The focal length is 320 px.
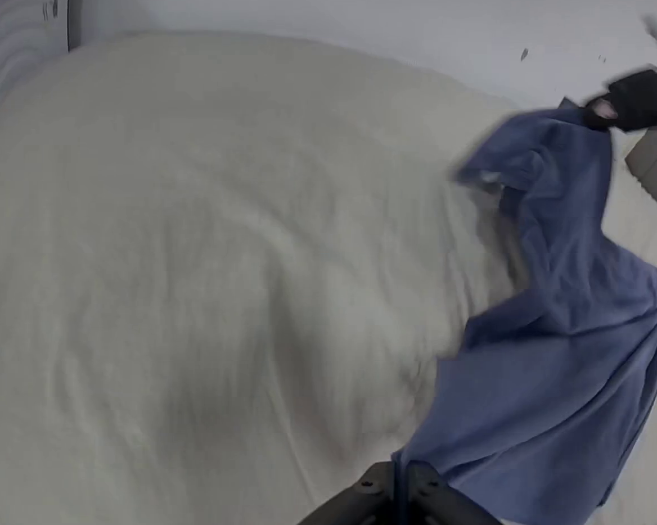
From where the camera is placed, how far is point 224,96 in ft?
1.522

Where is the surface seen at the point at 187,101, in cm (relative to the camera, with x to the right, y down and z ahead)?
(-22.8, -25.5, 44.4)

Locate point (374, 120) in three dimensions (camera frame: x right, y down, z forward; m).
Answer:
(0.063, -0.227, 0.480)

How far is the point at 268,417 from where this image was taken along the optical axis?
191 millimetres

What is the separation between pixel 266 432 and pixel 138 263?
6.95 inches

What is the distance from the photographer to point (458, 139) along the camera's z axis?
1.688ft

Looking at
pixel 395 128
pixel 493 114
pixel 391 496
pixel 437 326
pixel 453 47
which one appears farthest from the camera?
pixel 453 47

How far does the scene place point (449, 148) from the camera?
0.475 metres

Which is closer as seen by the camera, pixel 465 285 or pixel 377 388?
pixel 377 388

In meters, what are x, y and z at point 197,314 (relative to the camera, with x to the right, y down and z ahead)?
(-0.100, 0.035, 0.231)

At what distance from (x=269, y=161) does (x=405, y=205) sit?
6.41 inches

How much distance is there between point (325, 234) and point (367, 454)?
0.192m

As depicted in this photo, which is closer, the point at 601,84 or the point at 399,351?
the point at 399,351

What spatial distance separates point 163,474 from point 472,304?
286 mm

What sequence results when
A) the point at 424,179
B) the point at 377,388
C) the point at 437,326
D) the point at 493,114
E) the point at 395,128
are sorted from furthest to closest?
the point at 493,114, the point at 395,128, the point at 424,179, the point at 437,326, the point at 377,388

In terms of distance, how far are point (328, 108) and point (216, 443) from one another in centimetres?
47.3

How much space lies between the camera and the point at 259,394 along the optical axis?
20.0 cm

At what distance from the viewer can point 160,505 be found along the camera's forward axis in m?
0.146

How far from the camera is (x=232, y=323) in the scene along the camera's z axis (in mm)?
230

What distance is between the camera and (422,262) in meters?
0.297

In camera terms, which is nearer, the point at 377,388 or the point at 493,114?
the point at 377,388

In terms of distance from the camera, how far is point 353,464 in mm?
177

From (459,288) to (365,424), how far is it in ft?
0.529
